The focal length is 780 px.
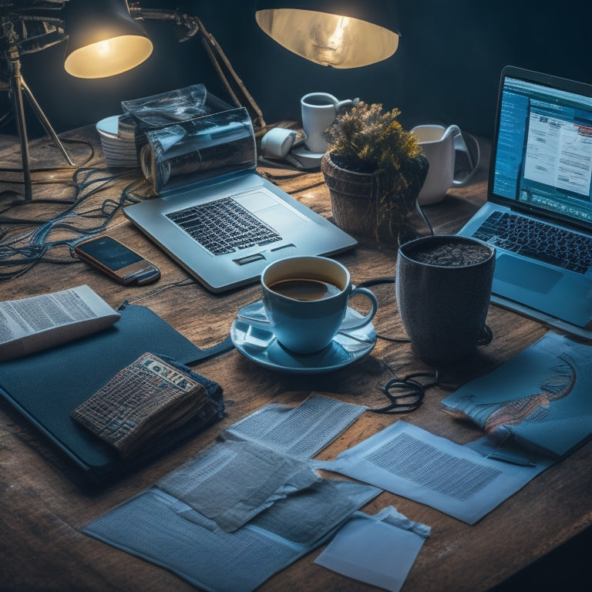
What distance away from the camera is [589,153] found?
135 centimetres

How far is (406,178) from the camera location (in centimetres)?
144

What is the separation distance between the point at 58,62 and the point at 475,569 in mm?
1796

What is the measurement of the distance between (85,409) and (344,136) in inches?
28.7

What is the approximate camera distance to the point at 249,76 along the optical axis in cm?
227

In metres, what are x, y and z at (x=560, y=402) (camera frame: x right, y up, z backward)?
(0.36, -0.15, -1.07)

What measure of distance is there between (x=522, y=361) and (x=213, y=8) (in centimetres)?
145

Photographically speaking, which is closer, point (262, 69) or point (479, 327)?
point (479, 327)

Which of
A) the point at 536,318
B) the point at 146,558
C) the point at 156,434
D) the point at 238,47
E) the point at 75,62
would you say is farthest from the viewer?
the point at 238,47

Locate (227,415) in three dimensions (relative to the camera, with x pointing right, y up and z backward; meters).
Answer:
(-0.09, -0.17, -1.08)

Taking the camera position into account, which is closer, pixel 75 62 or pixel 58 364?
pixel 58 364

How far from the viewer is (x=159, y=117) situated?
1744mm

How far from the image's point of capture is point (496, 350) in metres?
1.21

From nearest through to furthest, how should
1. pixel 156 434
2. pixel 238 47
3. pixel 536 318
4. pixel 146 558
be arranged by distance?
1. pixel 146 558
2. pixel 156 434
3. pixel 536 318
4. pixel 238 47

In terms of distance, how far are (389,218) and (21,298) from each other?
26.7 inches

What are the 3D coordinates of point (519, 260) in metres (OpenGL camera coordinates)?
(0.39, 0.06, -1.38)

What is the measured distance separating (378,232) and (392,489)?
2.21 feet

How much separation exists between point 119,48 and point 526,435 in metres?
1.27

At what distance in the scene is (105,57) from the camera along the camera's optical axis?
176 centimetres

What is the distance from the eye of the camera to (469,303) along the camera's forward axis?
1.12 m

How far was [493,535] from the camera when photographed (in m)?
0.88

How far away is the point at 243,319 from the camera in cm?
125

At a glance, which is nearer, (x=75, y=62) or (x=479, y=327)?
(x=479, y=327)
